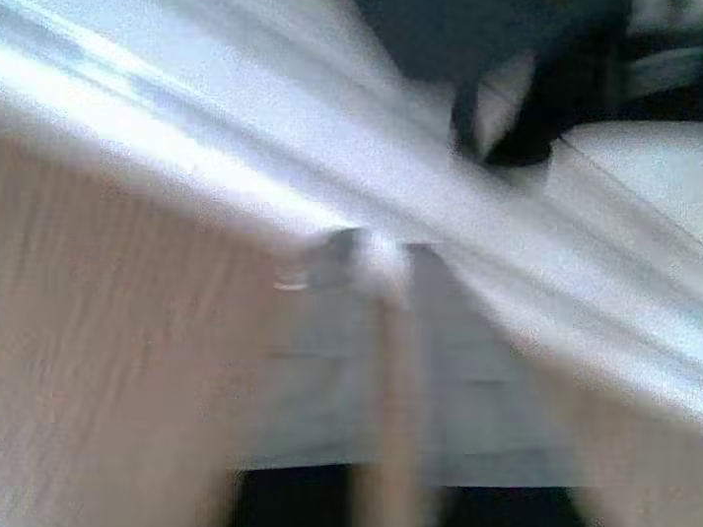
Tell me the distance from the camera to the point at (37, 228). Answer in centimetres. Around 30.2 centimeters.
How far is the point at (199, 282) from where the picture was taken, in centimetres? 35.1 centimeters, roughly.
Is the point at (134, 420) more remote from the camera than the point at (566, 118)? Yes.
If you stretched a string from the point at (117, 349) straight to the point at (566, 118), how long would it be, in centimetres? 25.4 centimeters or so.
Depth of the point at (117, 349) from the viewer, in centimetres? That's 34.3 centimeters.
